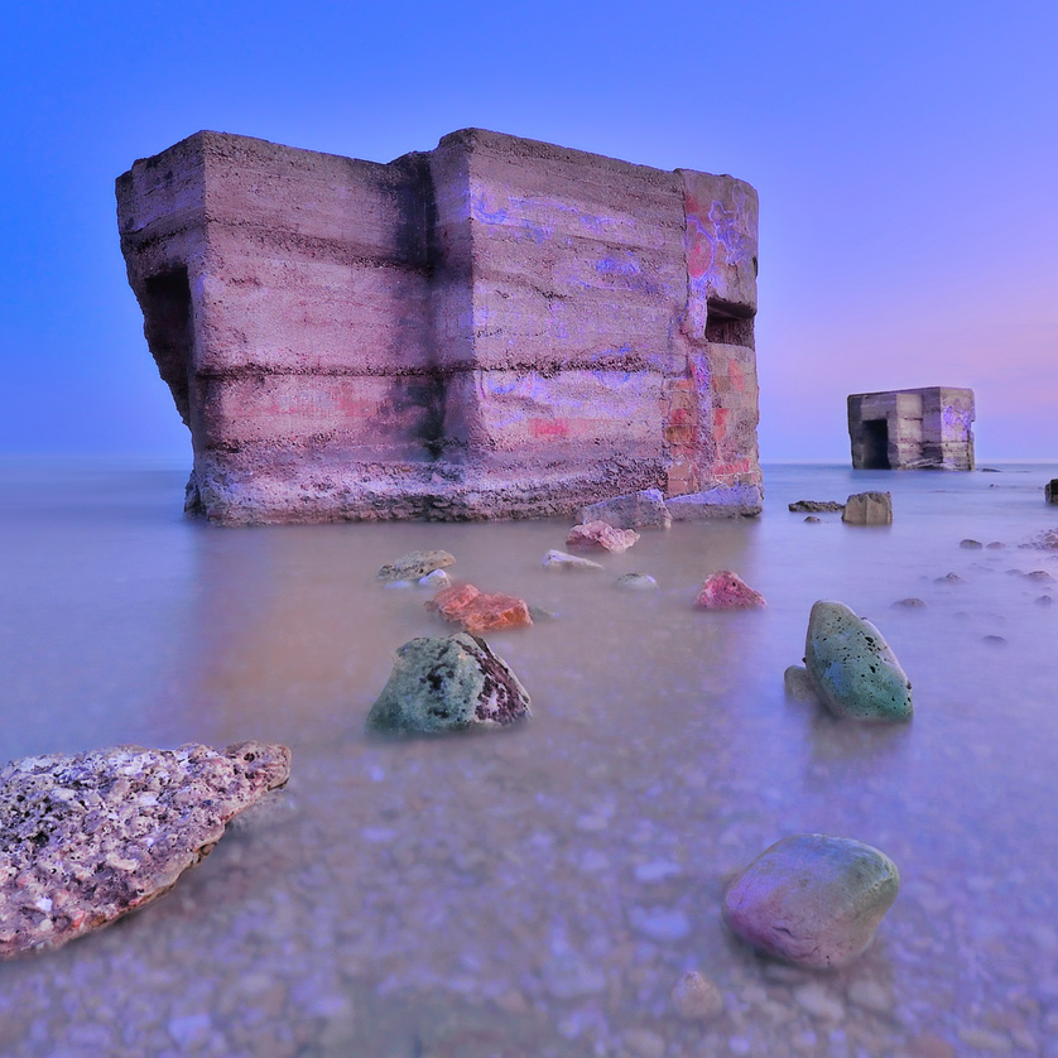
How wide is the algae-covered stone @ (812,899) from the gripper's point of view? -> Approximately 22 cm.
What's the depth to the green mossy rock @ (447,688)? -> Approximately 207 cm.
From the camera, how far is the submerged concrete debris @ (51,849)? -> Approximately 139 cm.
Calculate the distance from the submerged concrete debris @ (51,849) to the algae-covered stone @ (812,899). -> Approximately 101 cm.
